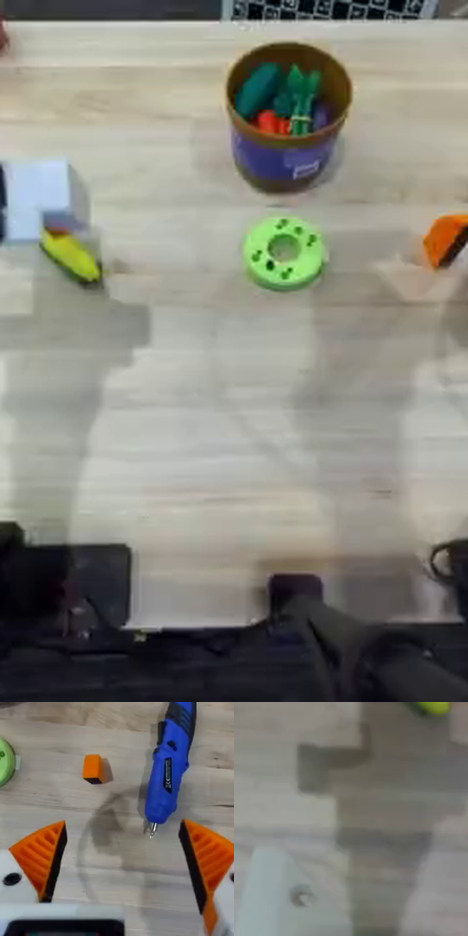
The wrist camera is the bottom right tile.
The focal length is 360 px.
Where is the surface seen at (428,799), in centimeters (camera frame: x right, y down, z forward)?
(7.7, -1.9, 35.8)

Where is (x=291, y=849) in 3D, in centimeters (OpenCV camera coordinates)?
(-6.0, 3.1, 36.4)

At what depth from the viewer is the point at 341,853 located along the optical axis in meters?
0.368

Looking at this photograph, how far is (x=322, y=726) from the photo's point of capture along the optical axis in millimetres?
336

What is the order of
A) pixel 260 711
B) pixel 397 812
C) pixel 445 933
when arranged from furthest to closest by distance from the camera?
pixel 445 933, pixel 397 812, pixel 260 711

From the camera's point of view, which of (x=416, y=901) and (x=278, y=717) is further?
(x=416, y=901)

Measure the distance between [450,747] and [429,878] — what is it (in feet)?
0.449

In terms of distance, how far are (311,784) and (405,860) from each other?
0.126 metres

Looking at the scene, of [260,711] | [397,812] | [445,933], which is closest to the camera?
[260,711]

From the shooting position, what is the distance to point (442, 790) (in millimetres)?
357

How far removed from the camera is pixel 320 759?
1.127ft

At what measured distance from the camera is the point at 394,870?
1.232 ft

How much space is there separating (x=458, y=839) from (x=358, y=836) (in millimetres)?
104

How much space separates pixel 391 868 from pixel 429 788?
0.301 feet

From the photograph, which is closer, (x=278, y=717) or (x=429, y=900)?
(x=278, y=717)

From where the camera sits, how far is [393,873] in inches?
14.82

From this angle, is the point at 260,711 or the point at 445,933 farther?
the point at 445,933

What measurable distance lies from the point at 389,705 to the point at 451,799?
0.365 feet

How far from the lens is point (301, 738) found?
33.8 centimetres

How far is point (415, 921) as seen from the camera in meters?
0.393

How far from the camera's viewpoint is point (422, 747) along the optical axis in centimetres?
34.6

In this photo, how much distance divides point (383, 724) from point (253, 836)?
0.169 metres

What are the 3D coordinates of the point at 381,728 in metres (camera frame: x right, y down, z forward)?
(0.029, -0.085, 0.339)
